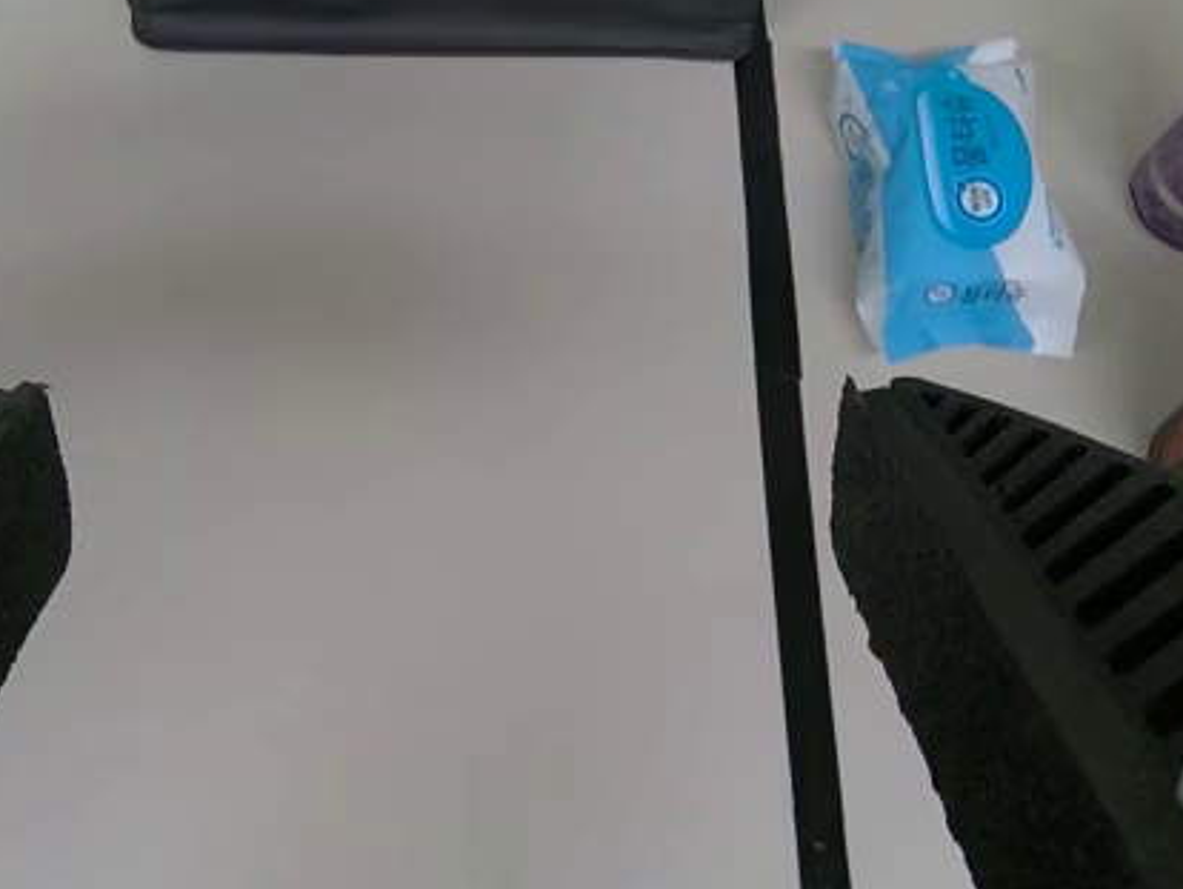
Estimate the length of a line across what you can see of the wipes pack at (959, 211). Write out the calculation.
Actual span ≈ 13.0 cm
Edge pixels: (938, 53), (977, 345)
Apparent span = sqrt((977 - 938)^2 + (345 - 53)^2) = 295 px
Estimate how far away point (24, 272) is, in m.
0.49
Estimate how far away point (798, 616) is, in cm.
43.2
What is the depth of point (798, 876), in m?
0.39
